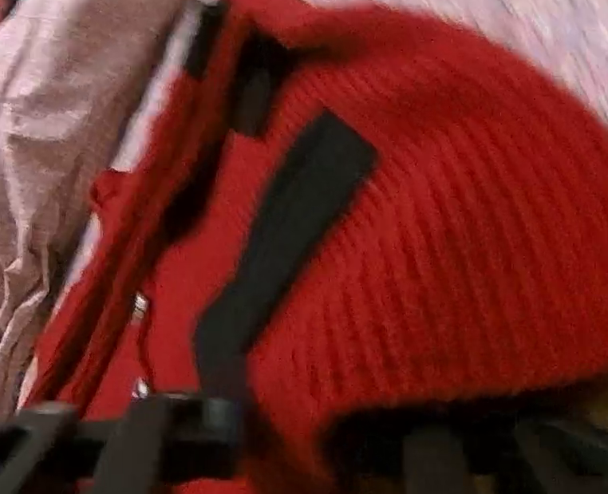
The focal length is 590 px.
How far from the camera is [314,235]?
0.198 metres

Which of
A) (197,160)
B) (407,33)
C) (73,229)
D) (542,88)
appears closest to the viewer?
(542,88)

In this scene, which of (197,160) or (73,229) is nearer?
(197,160)

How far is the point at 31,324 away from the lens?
752 millimetres

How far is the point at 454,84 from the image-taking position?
0.451 feet

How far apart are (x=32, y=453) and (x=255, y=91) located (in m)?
0.247

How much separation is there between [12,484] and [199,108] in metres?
0.287

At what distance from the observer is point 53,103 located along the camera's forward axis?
2.136 feet

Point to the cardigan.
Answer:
(432, 228)

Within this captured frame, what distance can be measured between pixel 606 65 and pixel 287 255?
0.405ft

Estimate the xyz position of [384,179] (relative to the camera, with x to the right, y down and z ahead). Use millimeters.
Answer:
(23, -19, 168)

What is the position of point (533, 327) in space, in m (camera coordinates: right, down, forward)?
(0.039, 0.014, 0.095)

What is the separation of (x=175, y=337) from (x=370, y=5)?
178mm

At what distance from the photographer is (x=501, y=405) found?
0.094 m

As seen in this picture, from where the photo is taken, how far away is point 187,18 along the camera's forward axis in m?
0.629

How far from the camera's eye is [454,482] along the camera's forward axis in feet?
0.229

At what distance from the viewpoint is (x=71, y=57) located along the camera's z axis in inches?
24.89

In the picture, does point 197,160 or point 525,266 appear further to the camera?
point 197,160
